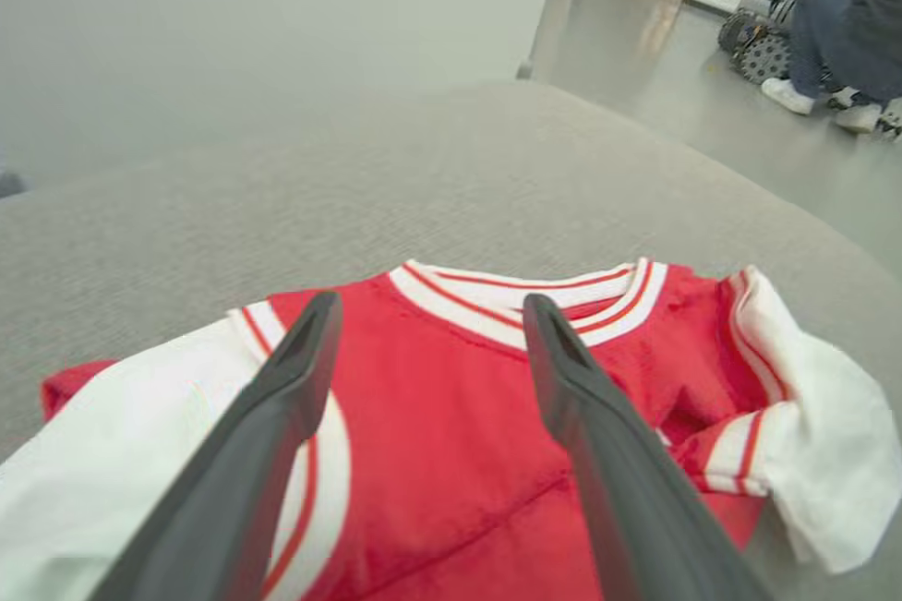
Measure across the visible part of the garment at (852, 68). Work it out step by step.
True size ≈ 55.8 cm
Edges: (794, 12), (888, 102)
Size in the image = √((888 - 794)² + (102 - 12)²) = 130 px
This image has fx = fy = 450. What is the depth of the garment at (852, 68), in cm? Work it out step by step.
Distance = focal length × true size / size in the image = 450 × 55.8 / 130 = 193.2 cm
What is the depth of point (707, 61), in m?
2.536
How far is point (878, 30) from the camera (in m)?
1.632
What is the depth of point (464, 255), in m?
0.275
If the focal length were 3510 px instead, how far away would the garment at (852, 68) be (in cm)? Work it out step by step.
Distance = focal length × true size / size in the image = 3510 × 55.8 / 130 = 1506.6 cm
